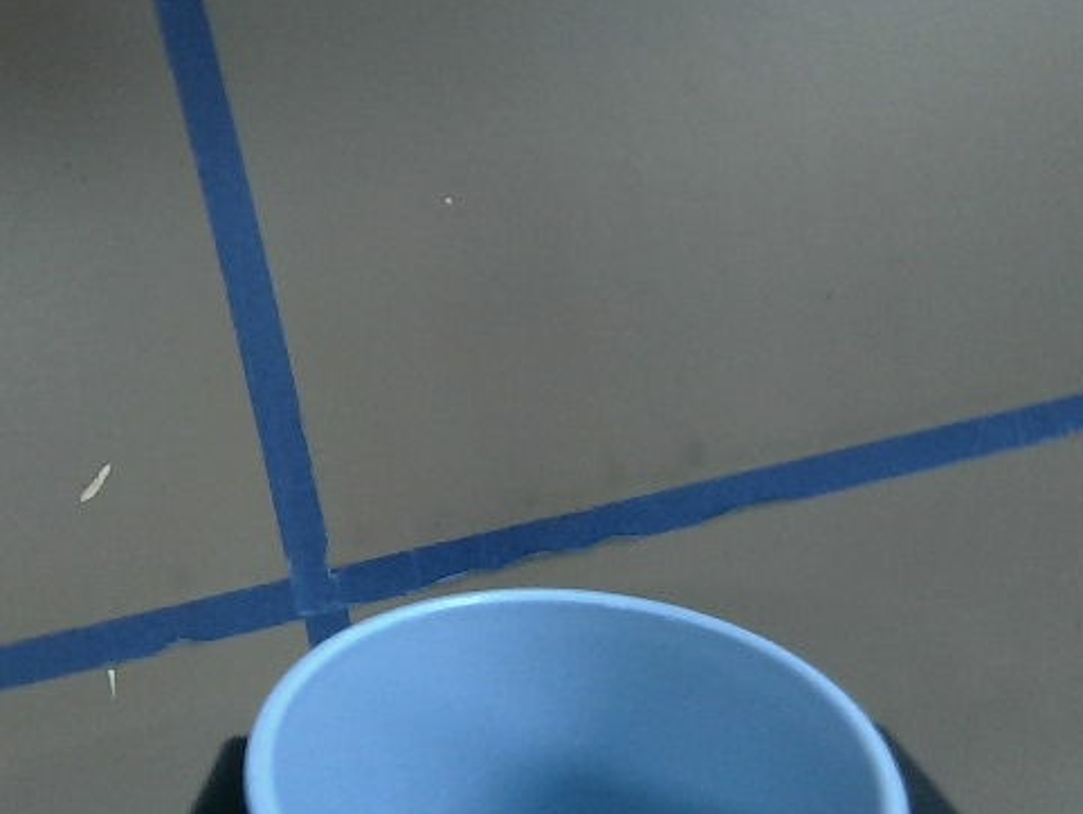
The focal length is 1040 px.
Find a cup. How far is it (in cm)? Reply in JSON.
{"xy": [524, 758], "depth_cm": 16.1}
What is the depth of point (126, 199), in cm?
22.3
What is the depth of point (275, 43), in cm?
22.6
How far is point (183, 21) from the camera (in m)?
0.222
